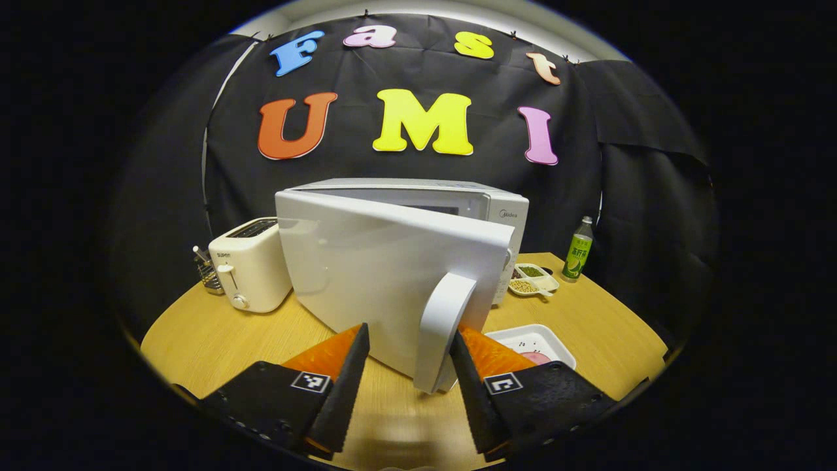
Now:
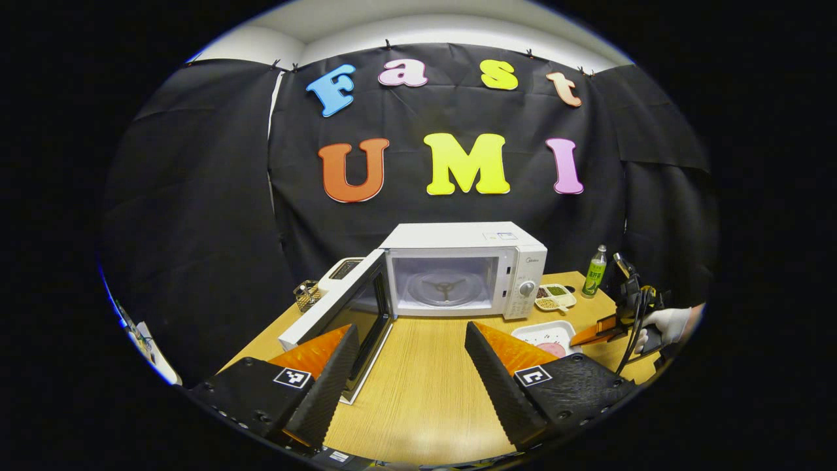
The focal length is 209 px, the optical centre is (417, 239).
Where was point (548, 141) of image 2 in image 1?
[520, 109]
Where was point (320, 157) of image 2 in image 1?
[261, 113]
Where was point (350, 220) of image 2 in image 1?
[279, 181]
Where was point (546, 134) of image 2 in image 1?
[519, 103]
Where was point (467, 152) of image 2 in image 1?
[425, 108]
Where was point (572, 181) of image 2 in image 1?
[546, 151]
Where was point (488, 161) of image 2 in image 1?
[449, 120]
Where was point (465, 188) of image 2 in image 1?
[420, 146]
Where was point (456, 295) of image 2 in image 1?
hidden
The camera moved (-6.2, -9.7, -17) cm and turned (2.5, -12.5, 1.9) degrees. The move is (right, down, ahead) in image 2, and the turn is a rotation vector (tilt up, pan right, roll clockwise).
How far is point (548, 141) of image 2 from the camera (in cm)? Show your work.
In image 1: (520, 109)
Lens distortion: too large to triangulate
Depth by eye ≈ 71.8 cm
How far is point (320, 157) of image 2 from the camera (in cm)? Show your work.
In image 1: (261, 113)
Lens distortion: too large to triangulate
Depth by eye ≈ 80.4 cm
